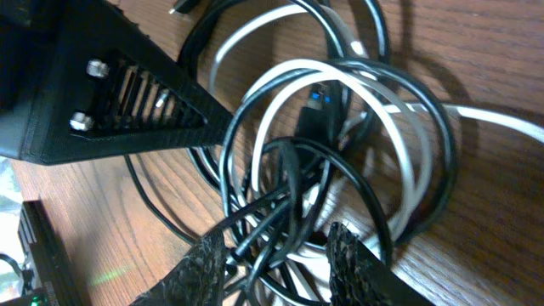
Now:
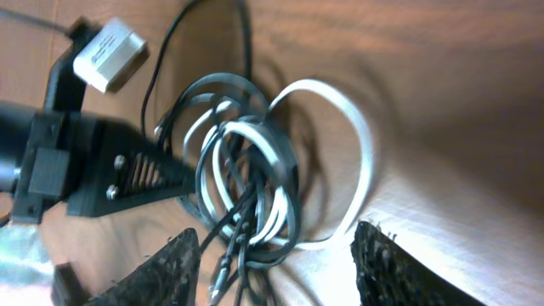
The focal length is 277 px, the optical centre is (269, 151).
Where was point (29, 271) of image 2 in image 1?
[2, 200]
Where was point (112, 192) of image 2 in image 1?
[81, 125]
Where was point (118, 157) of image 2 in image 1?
[94, 64]
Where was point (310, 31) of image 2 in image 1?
out of view
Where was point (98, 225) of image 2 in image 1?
[73, 165]
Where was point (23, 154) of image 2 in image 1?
moved
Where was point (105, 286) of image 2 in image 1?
[79, 234]
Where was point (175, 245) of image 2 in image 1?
on the gripper
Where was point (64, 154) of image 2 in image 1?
moved
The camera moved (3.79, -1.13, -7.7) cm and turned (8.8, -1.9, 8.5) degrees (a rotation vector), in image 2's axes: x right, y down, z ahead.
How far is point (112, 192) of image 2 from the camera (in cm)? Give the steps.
Same point in image 1: (81, 125)
Lens distortion: small
With the camera's turn undone = (81, 125) rotated by (-8.8, 1.9, -8.5) degrees = (95, 195)
Parallax in x = 95 − 112 = -17 px
Pixels from centre = 95 − 269 = -174 px
Depth = (focal length × move right − pixels from centre × move ahead) ÷ parallax = (277 × 3.79 − (-174) × (-7.7)) ÷ (-17) = (1049.83 − 1339.8) ÷ (-17) = -289.97 ÷ (-17) = 17.1 cm
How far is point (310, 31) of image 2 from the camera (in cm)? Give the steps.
Same point in image 1: out of view, so can't triangulate
Depth ≈ 18.2 cm
